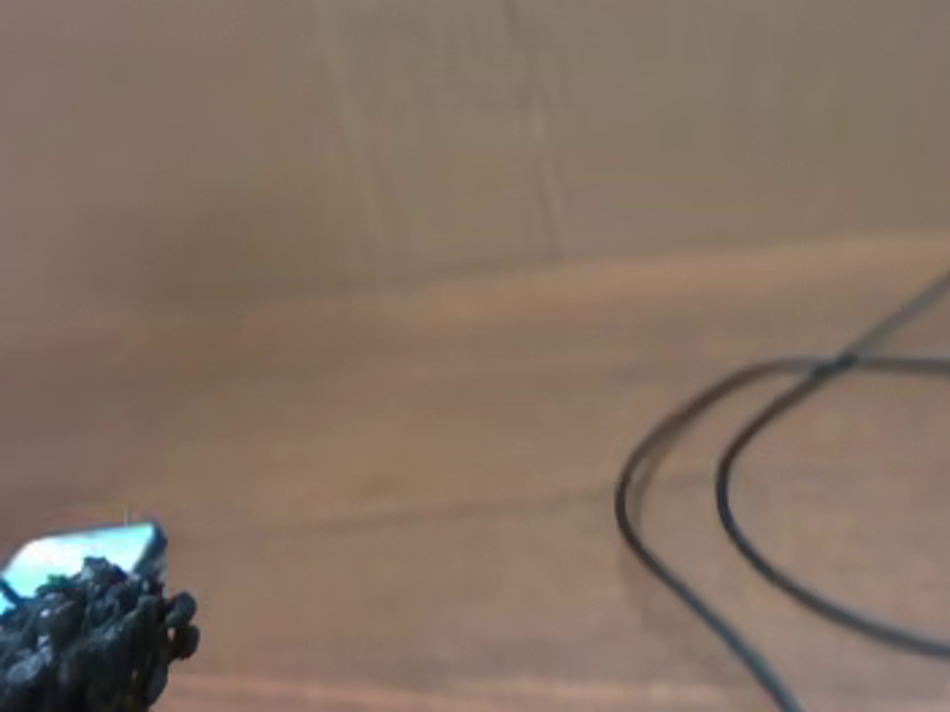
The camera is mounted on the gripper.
tcp to the phone at x=123, y=542 along the approach axis, how far
(in mm)
260 mm
How far should you strafe to line up with the phone at x=123, y=542 (mm)?
Left 229 mm
